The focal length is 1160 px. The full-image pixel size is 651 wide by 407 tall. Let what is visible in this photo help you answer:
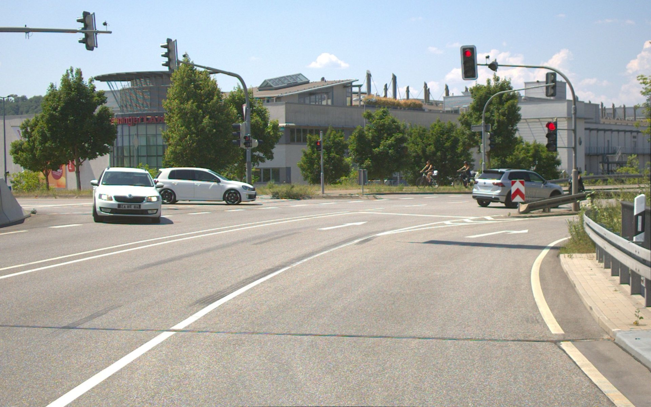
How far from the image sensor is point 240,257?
69.3 ft

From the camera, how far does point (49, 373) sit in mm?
8989

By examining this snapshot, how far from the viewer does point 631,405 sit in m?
8.07

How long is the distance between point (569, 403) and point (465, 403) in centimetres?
74

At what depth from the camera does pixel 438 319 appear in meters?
12.8

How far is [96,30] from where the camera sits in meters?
41.9

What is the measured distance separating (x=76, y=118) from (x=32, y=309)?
63.7m

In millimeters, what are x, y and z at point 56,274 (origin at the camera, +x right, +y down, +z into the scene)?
(-3891, 1085, 16964)

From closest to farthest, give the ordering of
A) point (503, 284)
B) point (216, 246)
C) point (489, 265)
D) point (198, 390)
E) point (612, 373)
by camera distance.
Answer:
point (198, 390), point (612, 373), point (503, 284), point (489, 265), point (216, 246)

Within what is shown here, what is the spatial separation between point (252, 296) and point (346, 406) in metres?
7.01

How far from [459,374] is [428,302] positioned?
5161mm

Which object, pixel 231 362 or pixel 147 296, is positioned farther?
pixel 147 296

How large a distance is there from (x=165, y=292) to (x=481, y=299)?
13.4 ft

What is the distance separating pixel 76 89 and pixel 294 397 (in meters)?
68.9

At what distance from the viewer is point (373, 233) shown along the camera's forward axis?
29.3 meters

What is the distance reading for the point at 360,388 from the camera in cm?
863

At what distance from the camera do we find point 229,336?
1115 cm

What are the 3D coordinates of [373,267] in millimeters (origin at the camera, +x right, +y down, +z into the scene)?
(842, 1140, 19698)

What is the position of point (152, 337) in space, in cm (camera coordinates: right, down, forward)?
(-161, 129, 1094)

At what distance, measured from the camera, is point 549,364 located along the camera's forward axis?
32.0 ft

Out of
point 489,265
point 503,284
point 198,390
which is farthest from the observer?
point 489,265

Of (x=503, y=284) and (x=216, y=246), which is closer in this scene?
(x=503, y=284)
